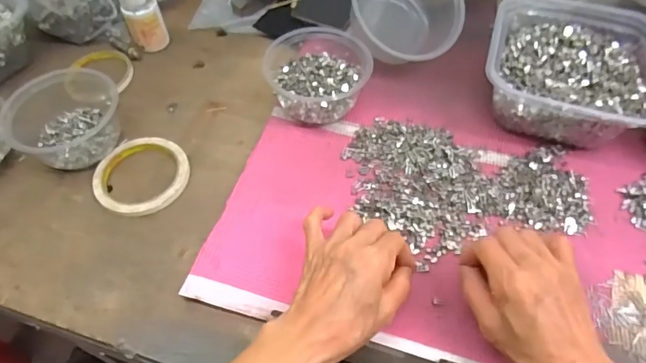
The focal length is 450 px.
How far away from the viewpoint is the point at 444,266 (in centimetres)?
41.1

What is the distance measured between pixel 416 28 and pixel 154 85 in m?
0.341

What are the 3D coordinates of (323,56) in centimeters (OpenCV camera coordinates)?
(0.1, -14.5, 52.2)

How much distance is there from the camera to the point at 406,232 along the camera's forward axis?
0.429 metres

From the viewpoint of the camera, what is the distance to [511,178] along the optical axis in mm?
459

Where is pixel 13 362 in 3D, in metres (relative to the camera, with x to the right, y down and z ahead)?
(-0.723, 0.422, 1.050)

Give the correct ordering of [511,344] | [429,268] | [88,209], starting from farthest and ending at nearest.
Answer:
[88,209] > [429,268] > [511,344]

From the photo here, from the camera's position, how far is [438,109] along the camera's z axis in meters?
0.526

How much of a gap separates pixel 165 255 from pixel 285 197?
12.9 centimetres

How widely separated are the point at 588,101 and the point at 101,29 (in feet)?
1.965

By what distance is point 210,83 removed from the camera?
1.858 ft

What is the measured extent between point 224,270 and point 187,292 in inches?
1.45

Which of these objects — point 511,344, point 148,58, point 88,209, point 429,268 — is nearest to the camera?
point 511,344

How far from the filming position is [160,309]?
1.330 feet

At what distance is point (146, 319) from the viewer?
0.400m

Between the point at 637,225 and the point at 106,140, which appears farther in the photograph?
the point at 106,140

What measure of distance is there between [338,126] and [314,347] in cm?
26.5

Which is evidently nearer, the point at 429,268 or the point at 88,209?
the point at 429,268

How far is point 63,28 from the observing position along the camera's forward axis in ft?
1.909

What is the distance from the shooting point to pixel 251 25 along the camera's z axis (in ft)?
1.991

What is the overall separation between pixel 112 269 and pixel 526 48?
0.495 meters

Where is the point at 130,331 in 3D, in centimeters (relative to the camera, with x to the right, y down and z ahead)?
(-16.9, 13.2, 39.5)

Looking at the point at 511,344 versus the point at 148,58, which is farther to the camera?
the point at 148,58
